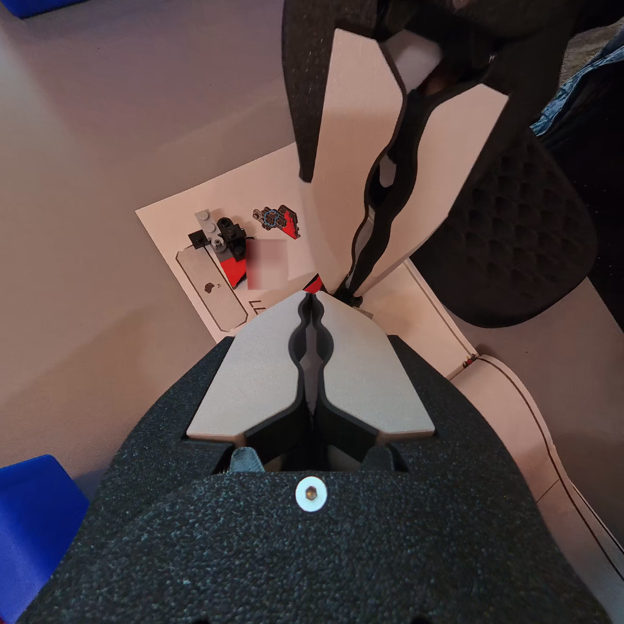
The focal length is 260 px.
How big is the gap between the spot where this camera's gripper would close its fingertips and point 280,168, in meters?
0.09

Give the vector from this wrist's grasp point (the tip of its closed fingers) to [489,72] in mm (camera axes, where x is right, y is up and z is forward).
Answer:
(59, 70, -58)

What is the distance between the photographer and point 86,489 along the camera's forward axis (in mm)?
121

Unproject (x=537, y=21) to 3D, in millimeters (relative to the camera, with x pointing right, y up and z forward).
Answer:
(67, 86, 78)

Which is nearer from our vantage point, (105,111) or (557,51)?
(557,51)

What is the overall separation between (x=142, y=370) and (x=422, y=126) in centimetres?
16.3

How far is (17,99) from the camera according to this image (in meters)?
0.15

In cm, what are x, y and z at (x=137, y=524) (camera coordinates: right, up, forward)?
(-3.1, -3.8, 4.6)

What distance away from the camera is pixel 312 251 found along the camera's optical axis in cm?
11.7

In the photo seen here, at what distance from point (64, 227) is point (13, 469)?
0.12 metres

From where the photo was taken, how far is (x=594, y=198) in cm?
18.5

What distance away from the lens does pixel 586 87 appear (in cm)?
18.5

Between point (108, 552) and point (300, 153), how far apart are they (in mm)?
109

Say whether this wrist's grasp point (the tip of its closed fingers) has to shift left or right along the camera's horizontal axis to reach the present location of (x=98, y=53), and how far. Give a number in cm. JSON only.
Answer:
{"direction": "left", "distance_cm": 13.6}

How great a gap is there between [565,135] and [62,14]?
0.36 m

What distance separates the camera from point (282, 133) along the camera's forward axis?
175 millimetres

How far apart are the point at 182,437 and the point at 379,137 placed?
0.359 ft

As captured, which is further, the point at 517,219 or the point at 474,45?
the point at 517,219

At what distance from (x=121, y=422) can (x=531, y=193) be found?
0.27 m

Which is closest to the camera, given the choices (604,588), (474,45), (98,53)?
(474,45)

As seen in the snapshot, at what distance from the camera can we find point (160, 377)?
0.444 ft

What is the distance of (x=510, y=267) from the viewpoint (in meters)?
0.16

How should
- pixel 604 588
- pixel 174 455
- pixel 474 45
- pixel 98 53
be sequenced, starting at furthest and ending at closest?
1. pixel 98 53
2. pixel 604 588
3. pixel 474 45
4. pixel 174 455

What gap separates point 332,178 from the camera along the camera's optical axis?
0.10 meters

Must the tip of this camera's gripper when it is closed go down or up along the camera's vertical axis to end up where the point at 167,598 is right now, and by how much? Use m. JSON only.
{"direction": "down", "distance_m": 0.051}

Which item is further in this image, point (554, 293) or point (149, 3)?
point (149, 3)

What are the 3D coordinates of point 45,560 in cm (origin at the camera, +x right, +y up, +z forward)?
(-7.8, -7.2, 7.6)
